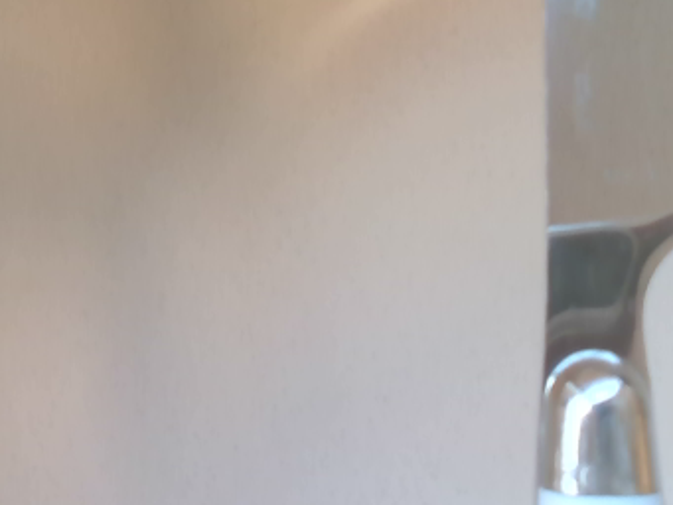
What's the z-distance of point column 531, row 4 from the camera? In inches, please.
8.7 in.

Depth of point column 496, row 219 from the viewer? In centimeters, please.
22.3 cm.

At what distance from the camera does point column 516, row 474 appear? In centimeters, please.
22.5 cm.

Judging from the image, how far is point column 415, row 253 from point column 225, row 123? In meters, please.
0.043 m.

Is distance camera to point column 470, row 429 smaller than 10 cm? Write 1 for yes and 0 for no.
0

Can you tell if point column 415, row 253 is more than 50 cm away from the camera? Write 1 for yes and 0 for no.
0

